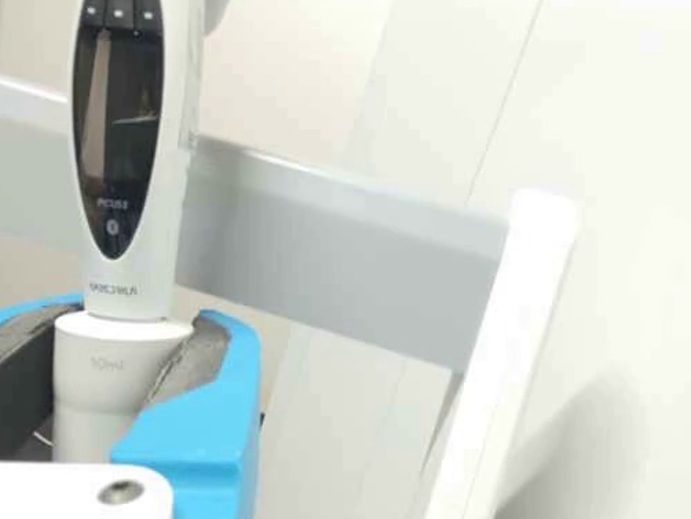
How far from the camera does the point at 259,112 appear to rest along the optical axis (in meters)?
1.001

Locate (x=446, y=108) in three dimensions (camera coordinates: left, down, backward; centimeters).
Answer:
(-5.8, -8.7, -35.2)

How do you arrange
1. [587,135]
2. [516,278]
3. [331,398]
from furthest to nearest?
[331,398] → [587,135] → [516,278]

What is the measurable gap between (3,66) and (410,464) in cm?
99.7

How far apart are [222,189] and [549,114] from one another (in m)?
0.165

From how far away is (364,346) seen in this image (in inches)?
15.49

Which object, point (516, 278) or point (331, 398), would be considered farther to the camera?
point (331, 398)

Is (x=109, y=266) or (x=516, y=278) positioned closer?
(x=109, y=266)

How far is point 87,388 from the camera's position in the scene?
0.113 metres

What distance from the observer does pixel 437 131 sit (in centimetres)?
35.7

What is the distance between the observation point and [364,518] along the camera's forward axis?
36.2 centimetres

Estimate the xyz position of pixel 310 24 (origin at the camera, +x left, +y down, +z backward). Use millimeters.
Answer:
(57, -376, -970)

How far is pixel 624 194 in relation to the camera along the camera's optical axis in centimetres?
24.8

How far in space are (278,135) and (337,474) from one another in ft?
2.324

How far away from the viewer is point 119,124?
0.365 feet

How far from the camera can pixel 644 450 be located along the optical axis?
0.226m

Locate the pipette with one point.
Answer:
(132, 274)

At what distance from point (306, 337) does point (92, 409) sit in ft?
1.175
